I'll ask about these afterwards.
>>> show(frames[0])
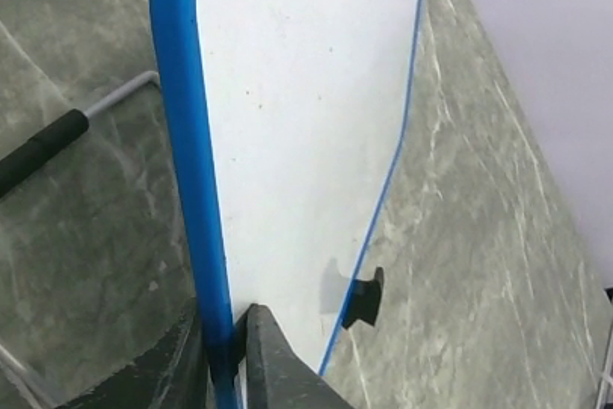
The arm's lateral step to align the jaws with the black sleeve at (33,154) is 0.080 m to the left.
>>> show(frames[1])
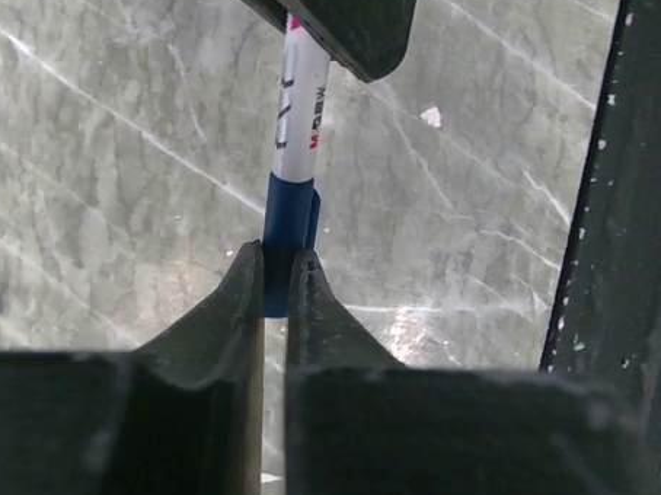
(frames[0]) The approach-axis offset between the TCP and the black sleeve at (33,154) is 0.089 m.
